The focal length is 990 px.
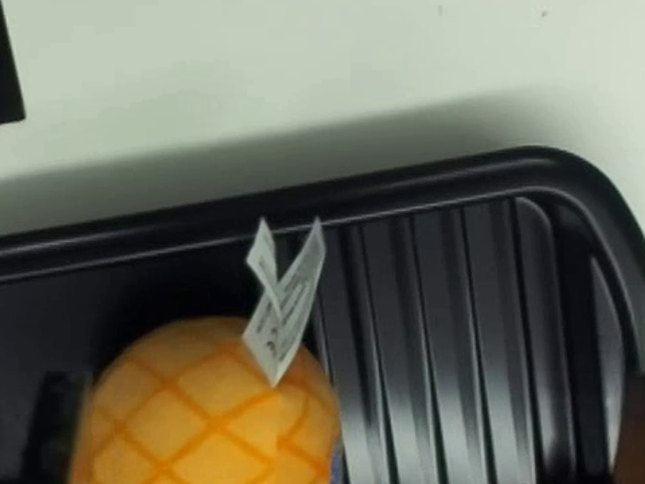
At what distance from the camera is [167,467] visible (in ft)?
0.894

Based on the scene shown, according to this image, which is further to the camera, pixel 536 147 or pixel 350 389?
pixel 350 389

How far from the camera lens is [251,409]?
10.85 inches

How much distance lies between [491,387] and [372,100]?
0.362ft

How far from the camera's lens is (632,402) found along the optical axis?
0.548 ft

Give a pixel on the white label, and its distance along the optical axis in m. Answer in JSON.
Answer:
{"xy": [285, 307], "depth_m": 0.277}

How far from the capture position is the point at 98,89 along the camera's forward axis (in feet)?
1.083

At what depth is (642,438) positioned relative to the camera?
0.531ft

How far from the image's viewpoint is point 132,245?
30.7cm

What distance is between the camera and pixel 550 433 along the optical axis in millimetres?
367

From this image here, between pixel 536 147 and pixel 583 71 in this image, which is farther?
pixel 583 71

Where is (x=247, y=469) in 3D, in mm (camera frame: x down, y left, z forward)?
(63, 21, 272)

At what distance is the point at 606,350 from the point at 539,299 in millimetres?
28

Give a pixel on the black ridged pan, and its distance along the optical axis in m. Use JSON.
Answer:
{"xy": [446, 370], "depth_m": 0.359}

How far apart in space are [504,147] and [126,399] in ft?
0.524

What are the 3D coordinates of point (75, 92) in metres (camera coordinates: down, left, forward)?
(-0.051, 0.084, 0.329)

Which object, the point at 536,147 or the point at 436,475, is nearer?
the point at 536,147

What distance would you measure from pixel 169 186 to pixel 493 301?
0.120 meters

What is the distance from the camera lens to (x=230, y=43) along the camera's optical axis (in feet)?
1.099
